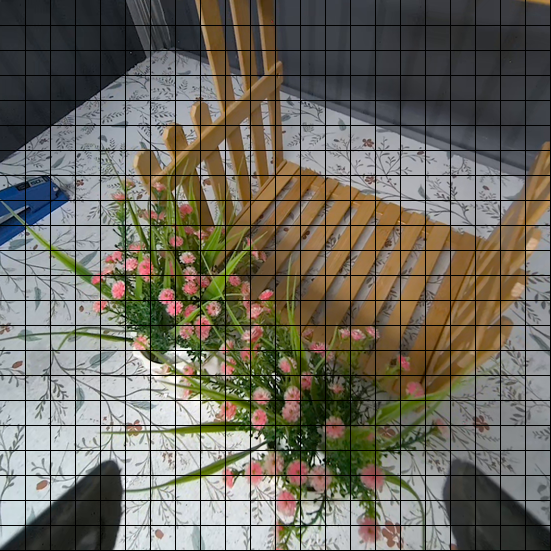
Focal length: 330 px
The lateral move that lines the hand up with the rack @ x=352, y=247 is 7.2 centimetres right.
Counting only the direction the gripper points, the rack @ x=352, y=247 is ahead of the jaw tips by 33.0 centimetres.
